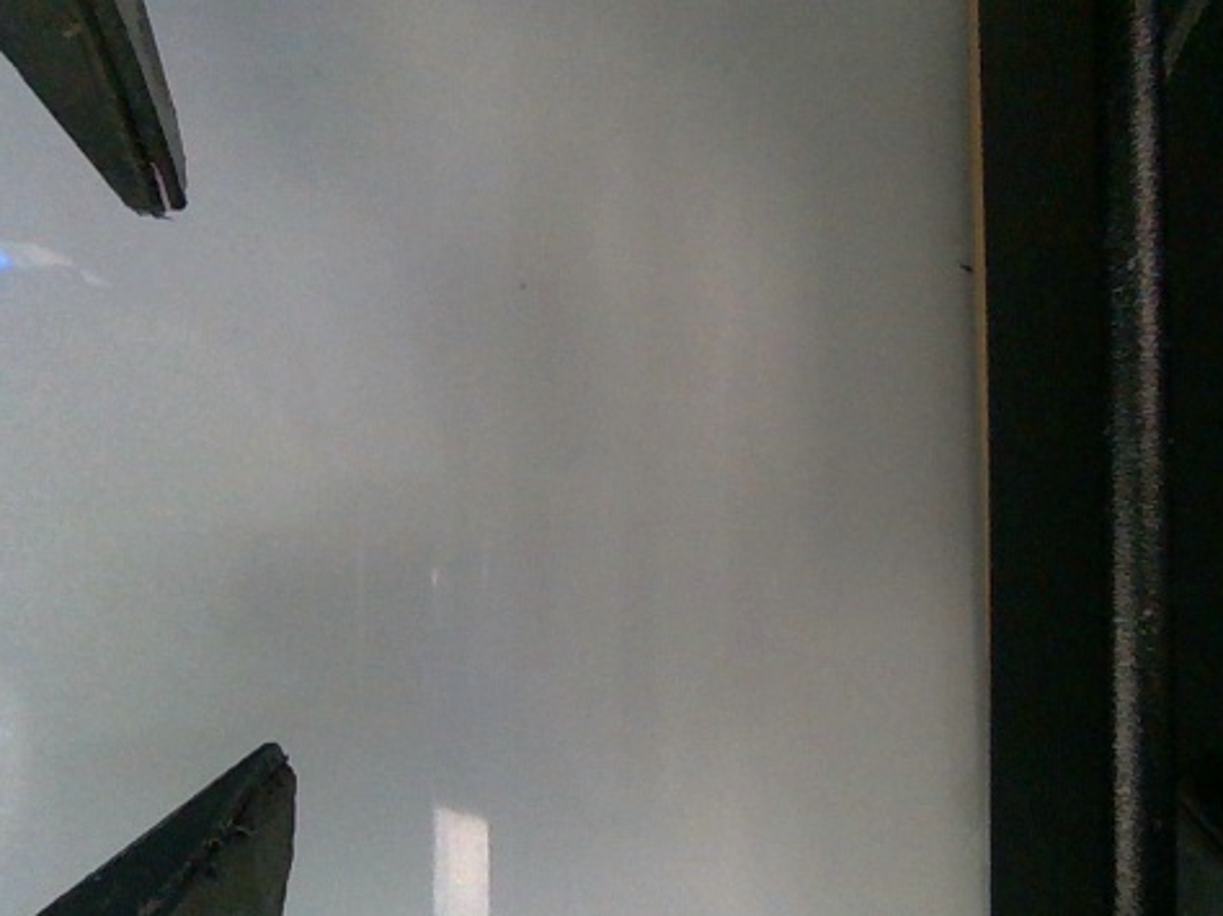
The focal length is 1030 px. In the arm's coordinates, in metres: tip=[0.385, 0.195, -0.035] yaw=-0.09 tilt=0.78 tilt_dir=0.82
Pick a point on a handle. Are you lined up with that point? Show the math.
Handle: pixel (1136, 581)
Where the gripper would land if it went straight down: (351, 705)
Offset right in the image ≈ 0.006 m
Offset up in the image ≈ 0.020 m
Image right, in the arm's axes = (cos(yaw), sin(yaw)) = (cos(-0.09), sin(-0.09)) = (0.996, -0.090)
Image up, in the arm's axes = (-sin(yaw), cos(yaw)) = (0.090, 0.996)
Move = offset right × image right + offset up × image up = 0.006 × (0.996, -0.090) + 0.020 × (0.090, 0.996) = (0.008, 0.019) m
Target = tip + move = (0.385, 0.195) + (0.008, 0.019) = (0.393, 0.214) m
Distance to move = √(0.008² + 0.019²) = 0.021 m
Lined up (within 0.02 m)? 0.021 ≥ 0.02, so no
